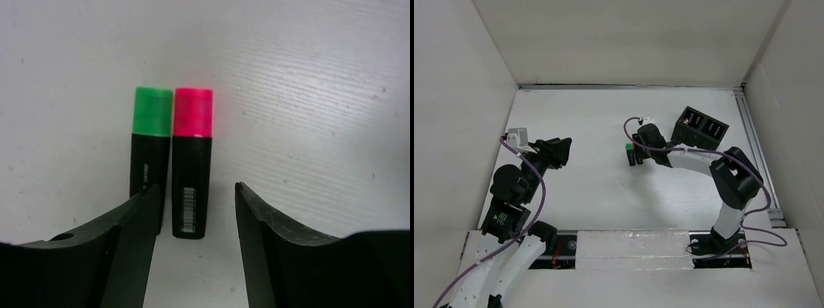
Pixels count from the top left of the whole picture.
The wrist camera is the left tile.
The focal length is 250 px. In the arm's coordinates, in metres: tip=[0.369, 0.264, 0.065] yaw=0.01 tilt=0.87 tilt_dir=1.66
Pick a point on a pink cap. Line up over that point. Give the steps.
Pink cap: pixel (193, 113)
Where the gripper would land: (201, 184)
Gap right in the image ≈ -0.004 m
Gap up in the image ≈ 0.047 m
Image right, in the arm's axes = (cos(yaw), sin(yaw)) = (cos(0.01), sin(0.01)) = (1.000, 0.010)
Image up, in the arm's axes = (-sin(yaw), cos(yaw)) = (-0.010, 1.000)
Move = gap right · image right + gap up · image up = -0.004 · (1.000, 0.010) + 0.047 · (-0.010, 1.000) = (-0.004, 0.047) m
New position = tip + move = (0.369, 0.264) + (-0.004, 0.047) = (0.365, 0.311) m
Distance to move = √((-0.004)² + 0.047²) = 0.047 m
Lined up already (within 0.02 m)? 0.047 ≥ 0.02, so no
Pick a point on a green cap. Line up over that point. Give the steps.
Green cap: pixel (153, 112)
Where the gripper would land: (201, 184)
Gap right in the image ≈ -0.032 m
Gap up in the image ≈ 0.049 m
Image right, in the arm's axes = (cos(yaw), sin(yaw)) = (cos(0.01), sin(0.01)) = (1.000, 0.010)
Image up, in the arm's axes = (-sin(yaw), cos(yaw)) = (-0.010, 1.000)
Move = gap right · image right + gap up · image up = -0.032 · (1.000, 0.010) + 0.049 · (-0.010, 1.000) = (-0.032, 0.049) m
New position = tip + move = (0.369, 0.264) + (-0.032, 0.049) = (0.337, 0.313) m
Distance to move = √((-0.032)² + 0.049²) = 0.059 m
Lined up already (within 0.02 m)? 0.059 ≥ 0.02, so no
